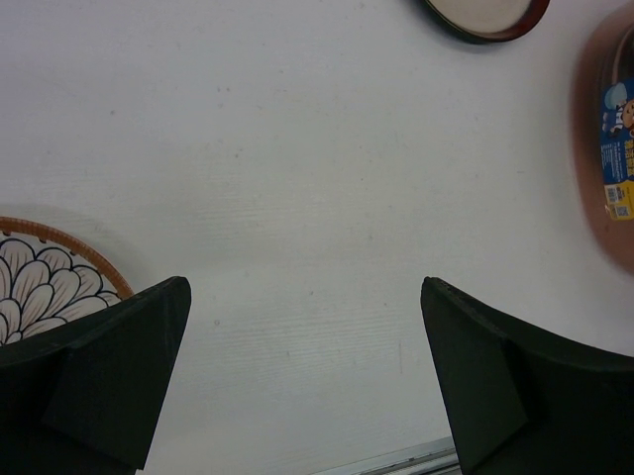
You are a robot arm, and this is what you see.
Operator: Gripper yanks the blue-yellow sticker at pixel x=617, y=106 sideways, camera view: which way does it go, right or left?
Robot: Left.
Operator: Would cropping away the right half of this picture keep the part of the plate at pixel x=55, y=281 in view?
Robot: Yes.
Operator: From the camera's view, does the blue-yellow sticker at pixel x=617, y=106 add to the count of things on the gripper's left side?
Robot: No.
